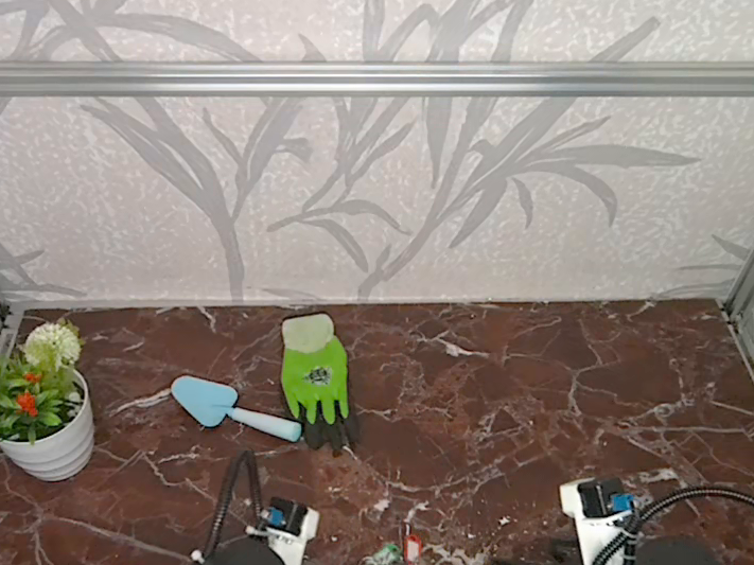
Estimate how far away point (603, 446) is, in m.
1.070
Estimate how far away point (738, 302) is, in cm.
123.9
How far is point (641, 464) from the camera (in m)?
1.048
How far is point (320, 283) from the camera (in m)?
1.242
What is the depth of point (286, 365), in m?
1.137
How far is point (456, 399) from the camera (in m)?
1.122
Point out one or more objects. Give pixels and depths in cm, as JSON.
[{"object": "green work glove", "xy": [315, 368], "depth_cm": 113.6}, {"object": "potted flower plant", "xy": [33, 404], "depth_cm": 91.8}]
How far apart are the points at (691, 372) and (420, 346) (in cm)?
40.2
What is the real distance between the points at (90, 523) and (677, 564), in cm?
69.7
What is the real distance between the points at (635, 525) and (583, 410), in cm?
46.5
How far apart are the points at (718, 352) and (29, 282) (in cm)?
107.0
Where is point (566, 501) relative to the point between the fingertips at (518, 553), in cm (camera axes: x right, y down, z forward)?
2.5, -6.5, -8.0
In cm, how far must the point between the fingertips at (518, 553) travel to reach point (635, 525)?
14.8
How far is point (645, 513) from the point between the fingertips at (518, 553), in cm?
15.3
